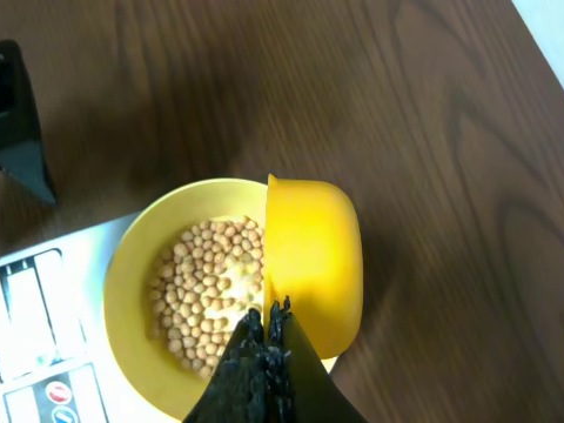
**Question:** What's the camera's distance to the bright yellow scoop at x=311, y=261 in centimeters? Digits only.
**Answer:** 11.4

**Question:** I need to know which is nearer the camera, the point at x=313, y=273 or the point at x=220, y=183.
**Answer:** point at x=313, y=273

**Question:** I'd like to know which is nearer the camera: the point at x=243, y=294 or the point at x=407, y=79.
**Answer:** point at x=243, y=294

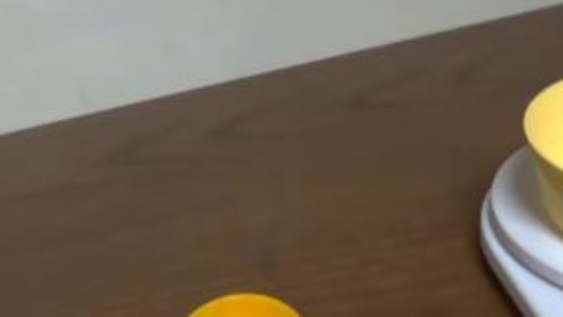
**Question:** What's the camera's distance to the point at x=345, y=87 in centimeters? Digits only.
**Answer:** 56.9

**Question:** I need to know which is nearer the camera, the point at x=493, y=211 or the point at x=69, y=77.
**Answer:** point at x=493, y=211

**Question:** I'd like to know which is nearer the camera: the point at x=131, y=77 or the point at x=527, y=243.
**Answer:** point at x=527, y=243

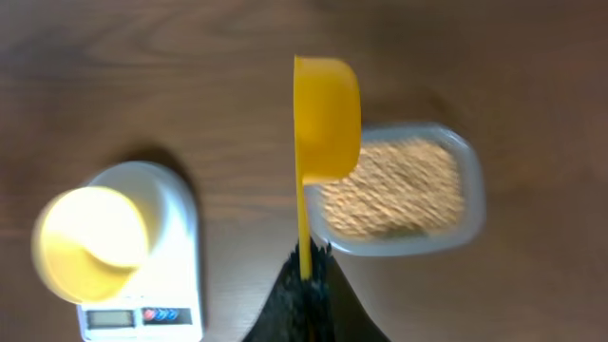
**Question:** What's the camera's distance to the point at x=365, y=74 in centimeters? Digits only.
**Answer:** 37.9

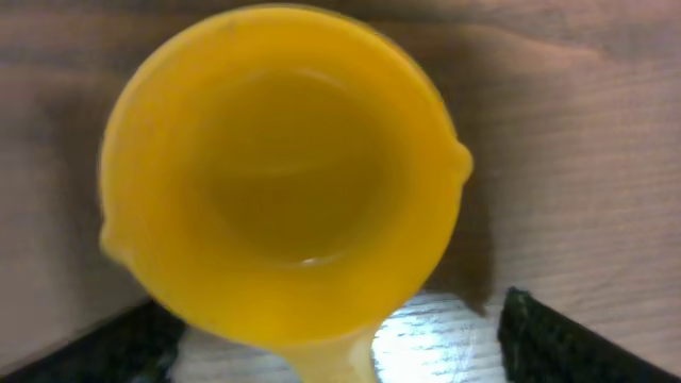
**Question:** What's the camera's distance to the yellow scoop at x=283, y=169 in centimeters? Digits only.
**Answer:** 9.3

